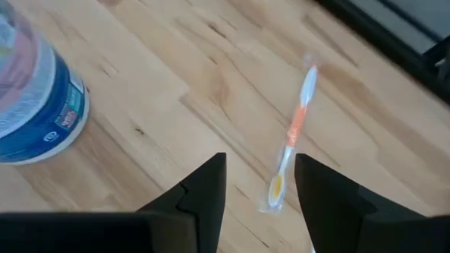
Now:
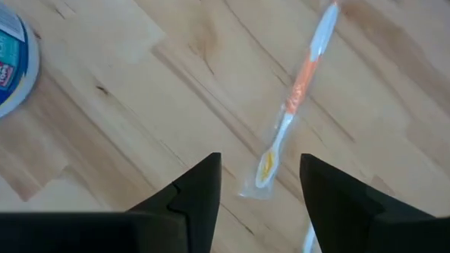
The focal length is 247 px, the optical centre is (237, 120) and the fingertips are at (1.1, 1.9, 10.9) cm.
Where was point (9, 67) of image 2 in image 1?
[74, 113]
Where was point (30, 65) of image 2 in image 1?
[84, 112]
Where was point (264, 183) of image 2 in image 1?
[274, 203]
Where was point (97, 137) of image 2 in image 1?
[135, 170]
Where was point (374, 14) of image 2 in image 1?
[342, 74]
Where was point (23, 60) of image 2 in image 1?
[81, 107]
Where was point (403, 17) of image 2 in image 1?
[362, 75]
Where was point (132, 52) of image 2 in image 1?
[163, 101]
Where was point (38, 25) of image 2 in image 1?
[88, 81]
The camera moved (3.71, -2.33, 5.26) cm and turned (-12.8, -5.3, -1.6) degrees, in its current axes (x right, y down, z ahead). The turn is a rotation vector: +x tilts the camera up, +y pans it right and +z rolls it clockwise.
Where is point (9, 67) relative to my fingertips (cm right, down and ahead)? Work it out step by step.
Match in image 1: (74, 113)
Lens distortion: small
With the camera's turn undone = (74, 113) rotated by (12.8, 5.3, 1.6) degrees = (101, 54)
Disparity in x = 101 - 9 = 92 px
Pixels from centre = 101 - 237 = -136 px
Depth = (focal length * move right - pixels from centre * move ahead) / disparity = (247 * 3.71 - (-136) * 5.26) / 92 = (916.37 - (-715.36)) / 92 = 1631.73 / 92 = 17.7 cm
Right of the camera: about -16.5 cm
Down from the camera: about -3.8 cm
From the fingertips = (right, down, depth) - fingertips = (-16.5, -3.8, 17.7) - (1.1, 1.9, 10.9) = (-17.6, -5.7, 6.8) cm
Between the fingers? no
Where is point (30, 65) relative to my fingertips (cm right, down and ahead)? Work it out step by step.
Match in image 1: (84, 112)
Lens distortion: small
With the camera's turn undone = (84, 112) rotated by (12.8, 5.3, 1.6) degrees = (111, 53)
Disparity in x = 111 - 30 = 81 px
Pixels from centre = 111 - 237 = -126 px
Depth = (focal length * move right - pixels from centre * move ahead) / disparity = (247 * 3.71 - (-126) * 5.26) / 81 = (916.37 - (-662.76)) / 81 = 1579.13 / 81 = 19.5 cm
Right of the camera: about -16.5 cm
Down from the camera: about -4.4 cm
From the fingertips = (right, down, depth) - fingertips = (-16.5, -4.4, 19.5) - (1.1, 1.9, 10.9) = (-17.6, -6.3, 8.6) cm
Between the fingers? no
